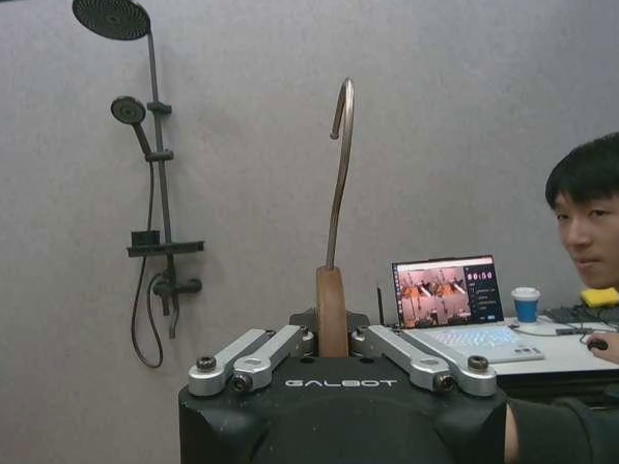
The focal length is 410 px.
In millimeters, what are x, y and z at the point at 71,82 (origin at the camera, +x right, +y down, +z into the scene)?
(-994, -626, 1666)

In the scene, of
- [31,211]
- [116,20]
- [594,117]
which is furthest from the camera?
[31,211]

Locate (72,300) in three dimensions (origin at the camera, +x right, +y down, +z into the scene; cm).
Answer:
(-101.3, 29.4, 171.7)

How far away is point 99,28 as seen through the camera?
4.261 feet

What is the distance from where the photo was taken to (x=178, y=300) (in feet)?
5.48

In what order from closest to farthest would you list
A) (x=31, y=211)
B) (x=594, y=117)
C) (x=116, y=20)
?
1. (x=116, y=20)
2. (x=594, y=117)
3. (x=31, y=211)

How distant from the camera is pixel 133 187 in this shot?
166.6 centimetres

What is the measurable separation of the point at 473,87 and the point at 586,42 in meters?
0.42

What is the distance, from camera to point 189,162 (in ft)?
5.38

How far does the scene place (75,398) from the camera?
1.74 metres

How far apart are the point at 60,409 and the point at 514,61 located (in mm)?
2337

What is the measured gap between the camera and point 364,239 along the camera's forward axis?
5.219 ft

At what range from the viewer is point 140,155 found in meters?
1.66

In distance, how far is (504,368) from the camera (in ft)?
3.54

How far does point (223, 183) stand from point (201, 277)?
392 mm

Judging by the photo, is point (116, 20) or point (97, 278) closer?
point (116, 20)

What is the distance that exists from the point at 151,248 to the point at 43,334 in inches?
27.45

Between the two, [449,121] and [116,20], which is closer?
[116,20]

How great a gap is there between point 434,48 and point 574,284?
1036mm

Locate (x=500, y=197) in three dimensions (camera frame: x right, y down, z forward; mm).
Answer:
(723, -132, 1532)

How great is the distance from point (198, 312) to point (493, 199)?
4.089 feet

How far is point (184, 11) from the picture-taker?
5.260ft
